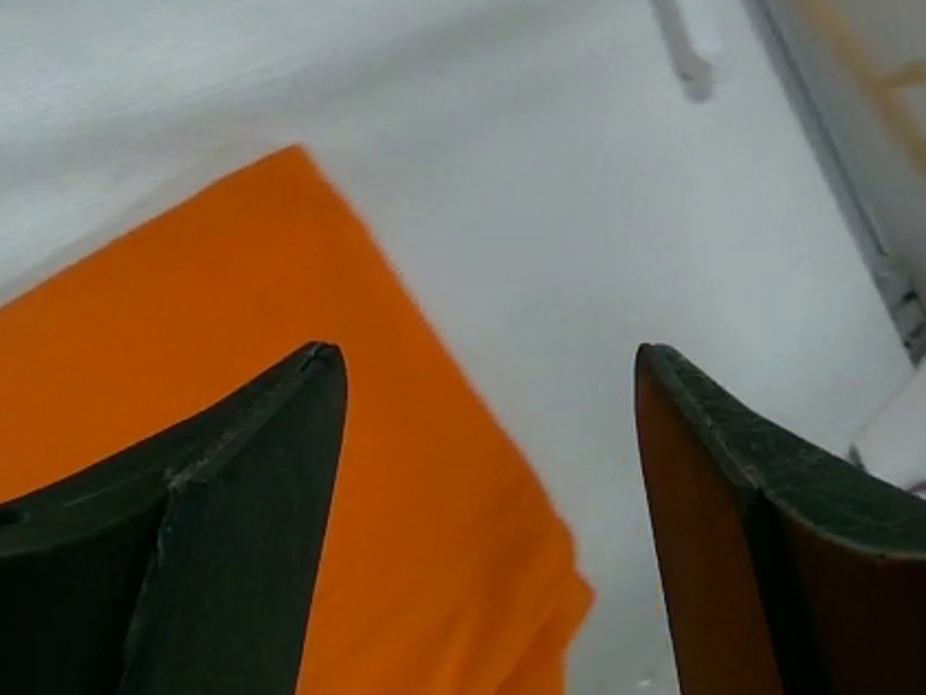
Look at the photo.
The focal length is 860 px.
Query: Is the gripper going to be short of the orange cloth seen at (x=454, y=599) even after moving 3 centimetres in the direction it points? (Y/N)
Result: Y.
Query: How far must the arm move sideways so the gripper is aligned with the orange cloth (centimeters)?
Result: Should be 2.7 centimetres left.
